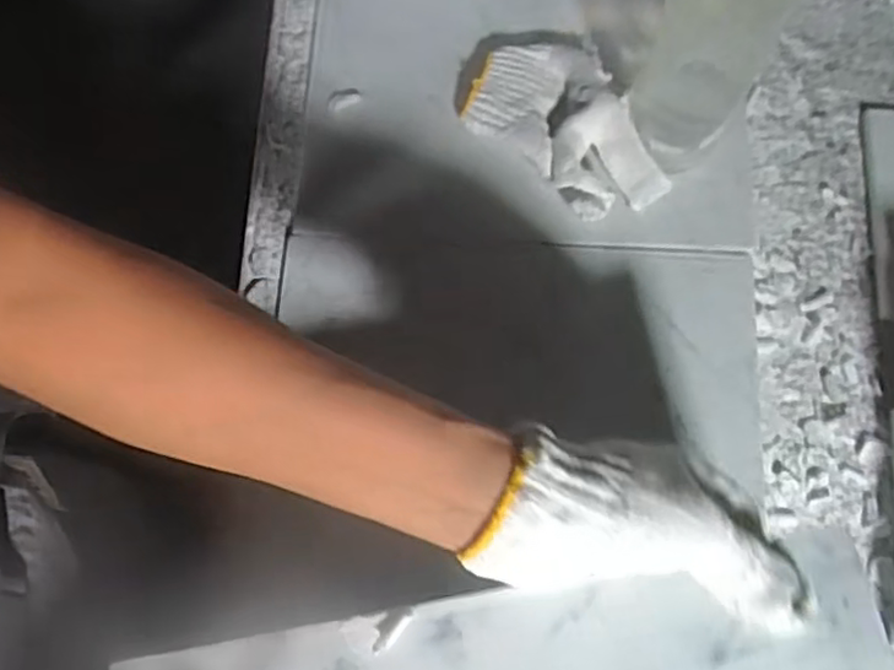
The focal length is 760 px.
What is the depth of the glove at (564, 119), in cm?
51.0
